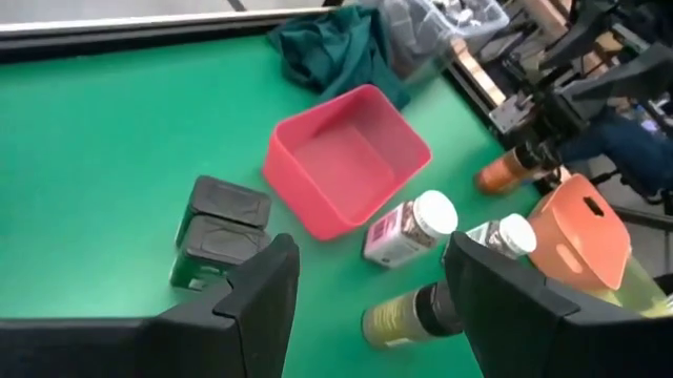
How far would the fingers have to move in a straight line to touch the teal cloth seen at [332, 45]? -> I estimate 15.8 in.
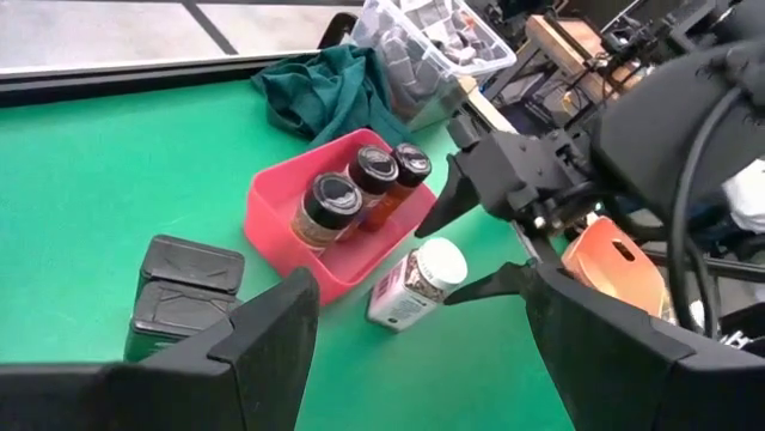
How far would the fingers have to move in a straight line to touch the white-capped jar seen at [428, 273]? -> I estimate 8.2 in.
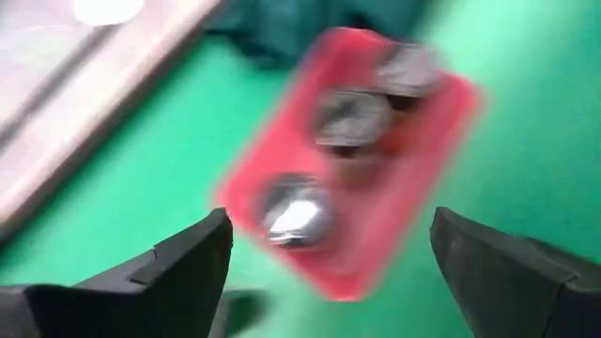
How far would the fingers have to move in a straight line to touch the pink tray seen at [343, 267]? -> I estimate 6.6 in.
